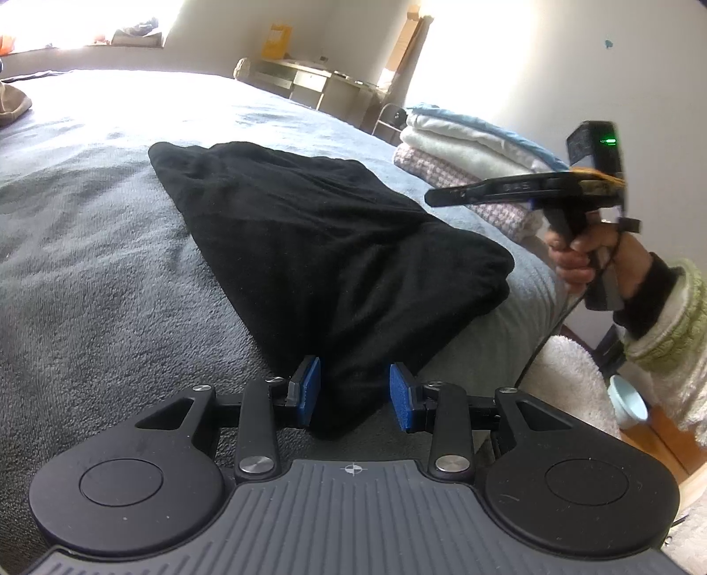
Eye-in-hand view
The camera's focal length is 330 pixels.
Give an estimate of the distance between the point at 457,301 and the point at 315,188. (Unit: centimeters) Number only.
16.0

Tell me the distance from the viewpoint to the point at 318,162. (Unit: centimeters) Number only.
35.1

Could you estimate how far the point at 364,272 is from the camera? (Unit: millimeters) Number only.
215

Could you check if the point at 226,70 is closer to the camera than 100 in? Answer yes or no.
yes

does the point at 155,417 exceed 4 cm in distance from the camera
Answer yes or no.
yes

